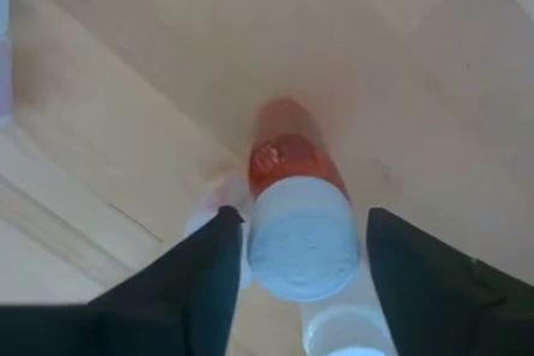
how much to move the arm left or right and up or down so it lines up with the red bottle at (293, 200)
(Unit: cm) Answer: 0.3 cm to the left and 0.6 cm up.
